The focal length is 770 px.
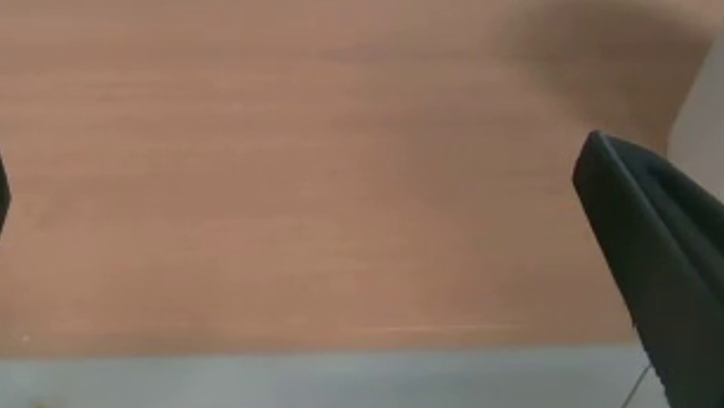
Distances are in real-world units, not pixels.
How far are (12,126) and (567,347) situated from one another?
37.2cm

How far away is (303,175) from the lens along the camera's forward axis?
483mm

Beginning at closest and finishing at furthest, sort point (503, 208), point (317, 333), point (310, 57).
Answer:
point (317, 333)
point (503, 208)
point (310, 57)

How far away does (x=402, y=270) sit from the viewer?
0.44m

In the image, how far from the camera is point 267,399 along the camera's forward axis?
434 mm

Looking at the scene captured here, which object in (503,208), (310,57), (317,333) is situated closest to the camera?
(317,333)

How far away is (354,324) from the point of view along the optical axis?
40.7 centimetres

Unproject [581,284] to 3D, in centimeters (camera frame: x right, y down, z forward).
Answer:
(11.9, 4.4, 44.3)

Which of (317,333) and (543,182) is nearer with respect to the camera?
(317,333)

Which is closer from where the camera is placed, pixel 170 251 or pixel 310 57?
pixel 170 251

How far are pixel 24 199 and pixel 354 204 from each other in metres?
0.20

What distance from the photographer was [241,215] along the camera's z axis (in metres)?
0.45

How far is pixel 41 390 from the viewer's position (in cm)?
39.2

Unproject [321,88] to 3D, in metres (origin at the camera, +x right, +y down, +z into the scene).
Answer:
(-0.030, -0.084, 0.552)

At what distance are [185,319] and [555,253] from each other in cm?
21.3

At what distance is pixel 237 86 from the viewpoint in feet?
1.79

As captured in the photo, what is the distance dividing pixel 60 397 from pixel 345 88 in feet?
0.95

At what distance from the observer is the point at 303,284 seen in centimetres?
42.2

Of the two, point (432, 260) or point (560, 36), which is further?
point (560, 36)

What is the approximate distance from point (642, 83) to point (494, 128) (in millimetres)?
132

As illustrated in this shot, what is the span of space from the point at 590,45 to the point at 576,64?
0.104 feet

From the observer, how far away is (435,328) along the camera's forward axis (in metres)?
0.41

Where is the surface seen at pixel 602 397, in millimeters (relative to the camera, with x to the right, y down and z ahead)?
(145, 118, 495)
